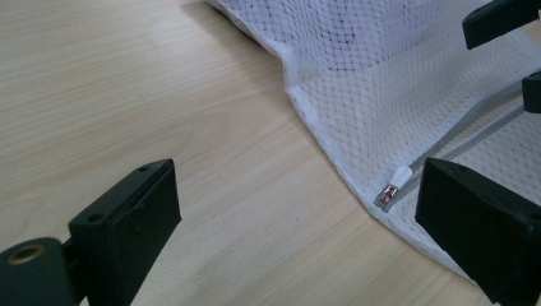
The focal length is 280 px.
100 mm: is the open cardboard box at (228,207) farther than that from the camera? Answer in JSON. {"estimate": null}
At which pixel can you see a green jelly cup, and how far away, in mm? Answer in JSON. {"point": null, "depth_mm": null}
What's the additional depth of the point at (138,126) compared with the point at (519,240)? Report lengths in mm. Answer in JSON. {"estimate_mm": 135}
